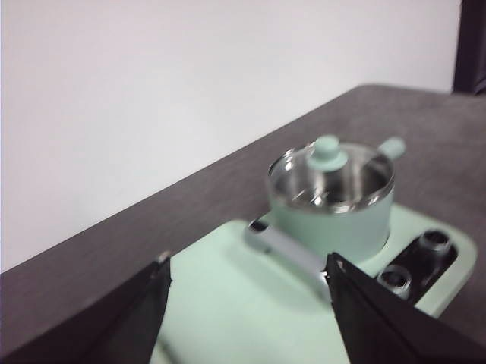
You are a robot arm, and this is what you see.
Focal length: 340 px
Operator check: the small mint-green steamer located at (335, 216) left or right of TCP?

right

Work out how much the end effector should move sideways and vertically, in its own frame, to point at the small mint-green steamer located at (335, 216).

9.4 cm to the right; 9.8 cm down

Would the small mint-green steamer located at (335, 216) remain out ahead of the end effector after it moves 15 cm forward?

Yes

